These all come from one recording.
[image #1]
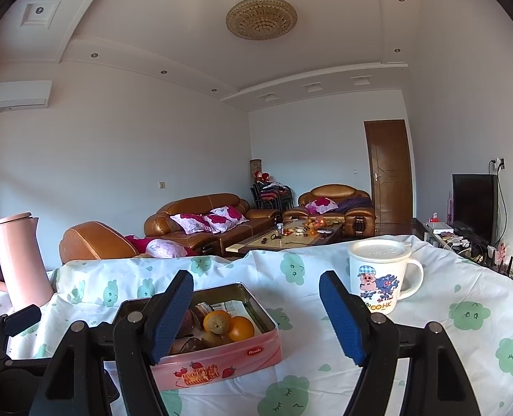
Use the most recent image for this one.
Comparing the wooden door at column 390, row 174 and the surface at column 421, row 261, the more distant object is the wooden door at column 390, row 174.
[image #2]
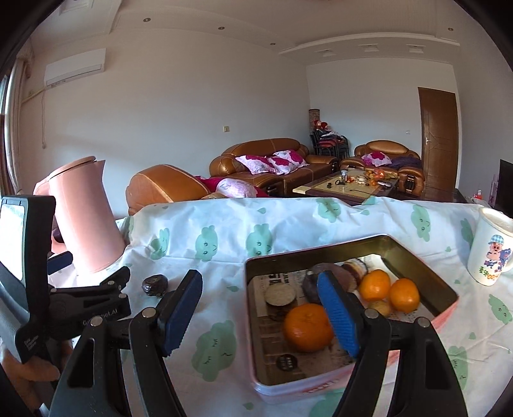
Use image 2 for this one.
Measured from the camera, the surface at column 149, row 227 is 1.2 feet away.
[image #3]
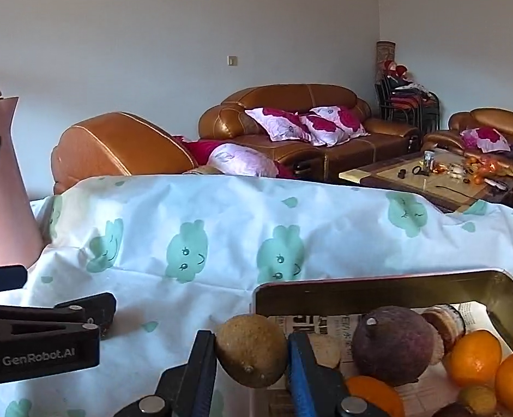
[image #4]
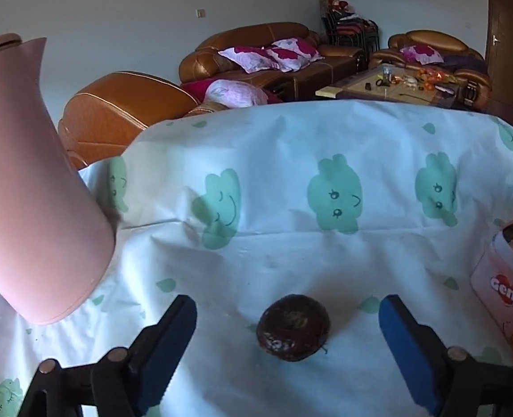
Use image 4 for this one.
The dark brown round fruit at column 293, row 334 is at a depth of 0.4 feet.
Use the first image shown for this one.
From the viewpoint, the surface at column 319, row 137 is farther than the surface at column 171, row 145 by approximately 3.8 feet.
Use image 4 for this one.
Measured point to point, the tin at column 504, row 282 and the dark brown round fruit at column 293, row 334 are 0.4 feet apart.
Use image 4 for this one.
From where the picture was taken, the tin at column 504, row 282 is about 0.4 feet away.
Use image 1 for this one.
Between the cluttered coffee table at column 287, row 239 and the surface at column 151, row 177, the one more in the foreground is the cluttered coffee table at column 287, row 239.
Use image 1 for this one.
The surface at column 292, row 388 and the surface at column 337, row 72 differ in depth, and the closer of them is the surface at column 292, row 388.
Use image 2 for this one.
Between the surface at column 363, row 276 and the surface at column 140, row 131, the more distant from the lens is the surface at column 140, row 131.
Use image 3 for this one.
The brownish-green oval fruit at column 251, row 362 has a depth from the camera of 0.3 feet.
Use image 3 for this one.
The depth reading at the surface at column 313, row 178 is 7.5 feet.
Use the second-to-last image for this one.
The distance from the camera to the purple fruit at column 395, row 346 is 0.5 feet.
